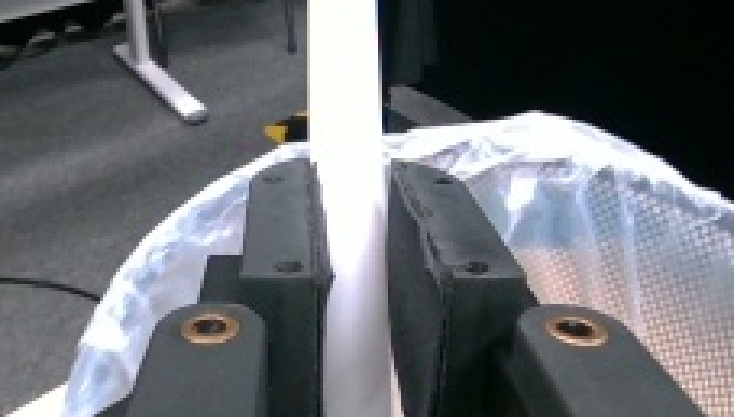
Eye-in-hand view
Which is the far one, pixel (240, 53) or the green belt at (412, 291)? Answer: I can't tell, because I don't see any green belt.
Give the pixel coordinates of a thin white stick. Answer: (347, 43)
For the log: distance between pixel (1, 66) and pixel (625, 192)? Roughly is fine. Answer: 2.3 m.
Taking pixel (185, 263) as the reference, how far behind it is pixel (21, 357) in depth? Roughly is fine. Answer: 1.1 m.
